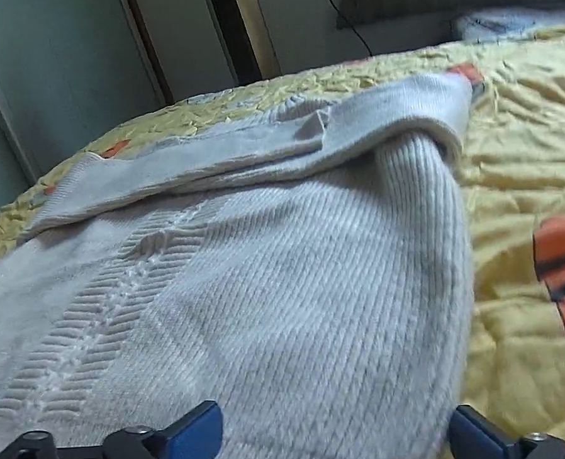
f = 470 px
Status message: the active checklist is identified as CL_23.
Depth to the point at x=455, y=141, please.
32.7 centimetres
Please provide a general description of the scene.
A pale knitted garment lies partly folded on a yellow quilted cover with orange and red patches. The tips of a dark gripper are visible at the bottom edge of the view. Grey panels and darker vertical strips can be seen in the background.
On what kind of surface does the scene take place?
A patterned, quilted fabric cover
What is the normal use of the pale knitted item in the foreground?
Wearing for warmth
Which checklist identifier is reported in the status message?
The reported checklist identifier is CL_23.
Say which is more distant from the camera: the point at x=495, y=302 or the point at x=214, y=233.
The point at x=214, y=233
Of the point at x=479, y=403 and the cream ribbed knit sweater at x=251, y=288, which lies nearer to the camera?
The point at x=479, y=403
